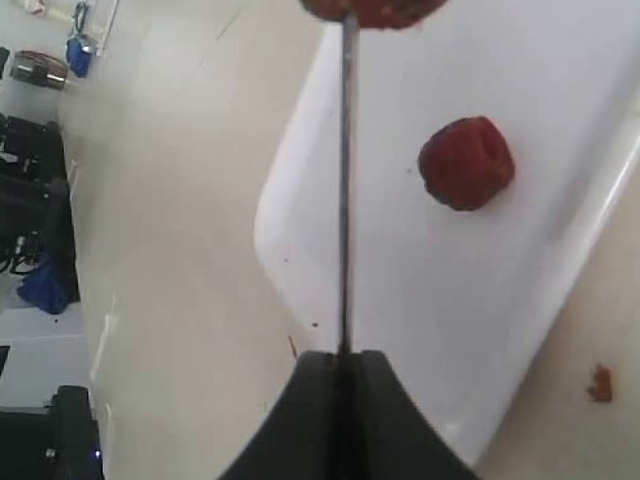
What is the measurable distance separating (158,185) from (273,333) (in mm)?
317

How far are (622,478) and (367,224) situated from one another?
0.131 meters

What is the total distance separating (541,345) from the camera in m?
0.165

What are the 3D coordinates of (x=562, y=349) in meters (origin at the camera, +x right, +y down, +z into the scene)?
(0.060, 0.027, 0.159)

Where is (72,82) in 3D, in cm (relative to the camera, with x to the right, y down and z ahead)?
(-64.7, -41.3, 169.6)

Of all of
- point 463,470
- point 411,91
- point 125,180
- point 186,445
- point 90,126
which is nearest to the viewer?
point 463,470

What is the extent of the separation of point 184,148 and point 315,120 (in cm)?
24.6

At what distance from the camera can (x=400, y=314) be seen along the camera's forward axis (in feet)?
0.710

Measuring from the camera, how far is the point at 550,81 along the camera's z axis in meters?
0.179

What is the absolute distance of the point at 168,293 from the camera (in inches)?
18.54

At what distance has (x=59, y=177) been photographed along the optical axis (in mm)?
1269

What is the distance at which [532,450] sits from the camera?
160mm

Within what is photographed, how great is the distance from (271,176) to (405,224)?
114mm

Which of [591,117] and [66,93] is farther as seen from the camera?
[66,93]

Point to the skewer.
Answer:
[345,181]

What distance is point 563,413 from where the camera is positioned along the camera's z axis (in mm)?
155

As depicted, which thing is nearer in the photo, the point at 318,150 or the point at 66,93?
the point at 318,150

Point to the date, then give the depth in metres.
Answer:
(467, 163), 0.175 metres

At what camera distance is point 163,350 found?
448 millimetres
